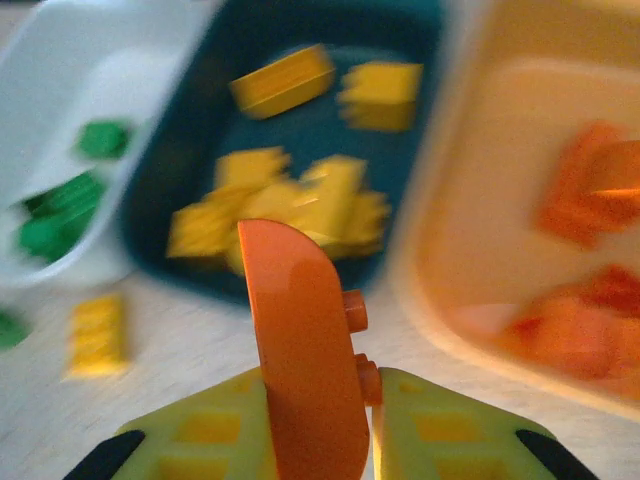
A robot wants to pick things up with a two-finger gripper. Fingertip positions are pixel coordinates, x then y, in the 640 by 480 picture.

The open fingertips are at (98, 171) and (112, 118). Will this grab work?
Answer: Yes

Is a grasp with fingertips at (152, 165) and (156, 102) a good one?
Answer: No

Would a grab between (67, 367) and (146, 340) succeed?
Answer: Yes

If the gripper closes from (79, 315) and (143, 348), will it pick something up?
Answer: No

